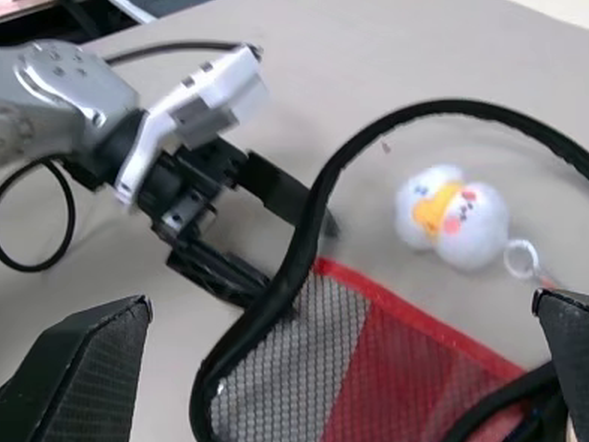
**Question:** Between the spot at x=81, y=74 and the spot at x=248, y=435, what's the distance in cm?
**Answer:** roughly 21.0cm

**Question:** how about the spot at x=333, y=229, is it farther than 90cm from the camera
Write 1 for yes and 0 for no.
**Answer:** 0

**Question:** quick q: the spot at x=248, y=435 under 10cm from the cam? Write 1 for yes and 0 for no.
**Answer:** 0

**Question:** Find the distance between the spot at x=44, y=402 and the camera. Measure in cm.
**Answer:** The spot at x=44, y=402 sits about 6.4cm away.

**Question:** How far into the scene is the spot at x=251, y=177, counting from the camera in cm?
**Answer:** It's roughly 36.2cm from the lens.

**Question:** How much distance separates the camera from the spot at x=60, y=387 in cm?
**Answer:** I'd estimate 6.7cm.

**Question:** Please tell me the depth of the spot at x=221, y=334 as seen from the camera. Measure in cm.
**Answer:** 32.2cm from the camera.

